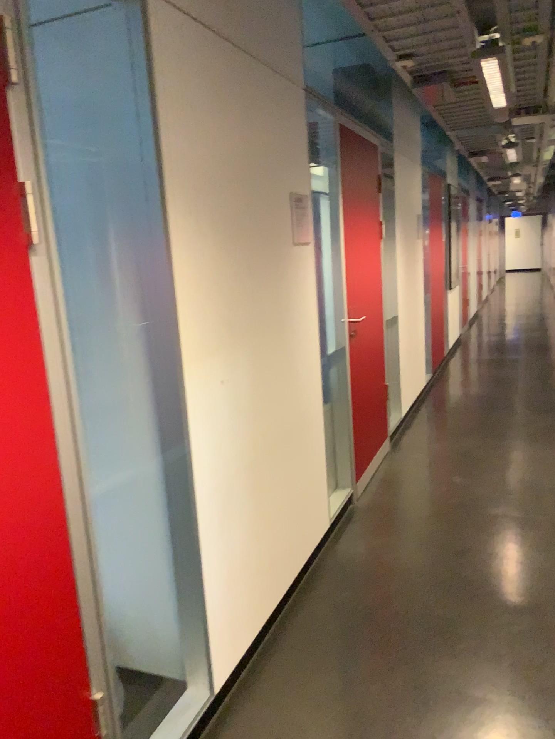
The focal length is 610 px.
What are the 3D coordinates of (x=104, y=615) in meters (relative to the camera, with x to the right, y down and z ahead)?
(-0.59, 0.87, 2.10)

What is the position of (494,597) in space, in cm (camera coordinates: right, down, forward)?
(89, 97, 250)

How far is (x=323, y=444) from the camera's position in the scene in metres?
3.02

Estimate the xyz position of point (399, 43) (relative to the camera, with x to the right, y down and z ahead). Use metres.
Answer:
(0.55, -1.42, 2.73)

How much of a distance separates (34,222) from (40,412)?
1.26ft

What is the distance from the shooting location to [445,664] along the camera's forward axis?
213cm

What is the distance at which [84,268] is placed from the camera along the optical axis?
1884 mm

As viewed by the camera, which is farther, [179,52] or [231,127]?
[231,127]

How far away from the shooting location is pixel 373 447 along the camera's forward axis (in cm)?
397

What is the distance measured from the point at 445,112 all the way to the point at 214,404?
333 cm

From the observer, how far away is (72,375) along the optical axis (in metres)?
1.94

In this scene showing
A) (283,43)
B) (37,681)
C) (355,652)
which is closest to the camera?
(37,681)

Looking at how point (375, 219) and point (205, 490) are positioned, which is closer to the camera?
point (205, 490)

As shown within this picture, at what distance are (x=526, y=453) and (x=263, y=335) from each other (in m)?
2.68

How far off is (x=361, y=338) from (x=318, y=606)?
1.72m

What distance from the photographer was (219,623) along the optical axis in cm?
200

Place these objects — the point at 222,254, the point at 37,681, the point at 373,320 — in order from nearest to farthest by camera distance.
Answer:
the point at 37,681 < the point at 222,254 < the point at 373,320

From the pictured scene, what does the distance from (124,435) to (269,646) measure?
3.35ft

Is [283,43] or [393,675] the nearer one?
[393,675]

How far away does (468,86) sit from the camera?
3.49m

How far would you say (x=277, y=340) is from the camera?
2469 millimetres

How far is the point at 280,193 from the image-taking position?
2494 mm

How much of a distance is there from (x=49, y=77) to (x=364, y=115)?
252 centimetres
